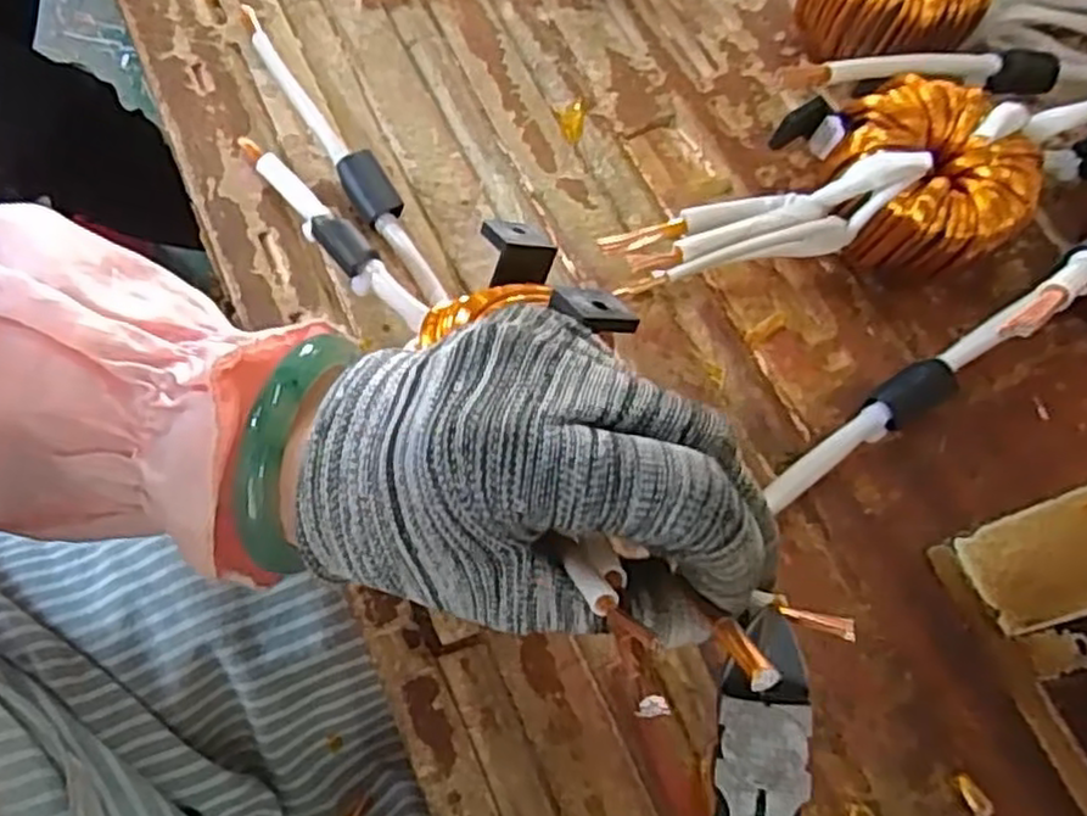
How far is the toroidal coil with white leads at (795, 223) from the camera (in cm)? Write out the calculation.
Opposite edges: (600, 240), (1037, 198)
Real span ≈ 17.0 cm
Span in pixels = √((1037 - 600)² + (240 - 198)²) = 439 px
Focal length ≈ 840 px
Distance = focal length × real span / span in pixels = 840 × 17.0 / 439 = 32.5 cm
